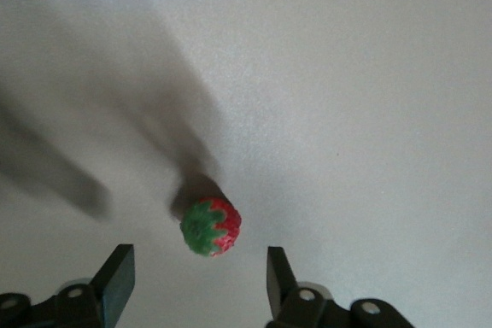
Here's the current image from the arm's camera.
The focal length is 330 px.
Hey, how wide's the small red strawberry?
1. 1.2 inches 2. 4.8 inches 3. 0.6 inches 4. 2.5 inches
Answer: 1
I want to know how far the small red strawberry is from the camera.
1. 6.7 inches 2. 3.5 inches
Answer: 1
